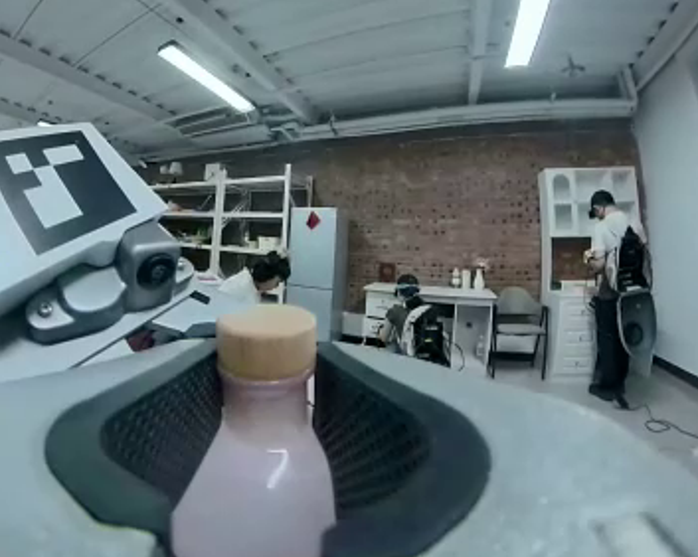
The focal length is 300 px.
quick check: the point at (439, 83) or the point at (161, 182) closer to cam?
The point at (439, 83)

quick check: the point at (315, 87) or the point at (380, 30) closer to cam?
The point at (380, 30)

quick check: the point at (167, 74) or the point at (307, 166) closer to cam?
The point at (167, 74)

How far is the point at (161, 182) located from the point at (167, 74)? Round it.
2.1 m

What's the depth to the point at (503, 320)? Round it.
3.1 m

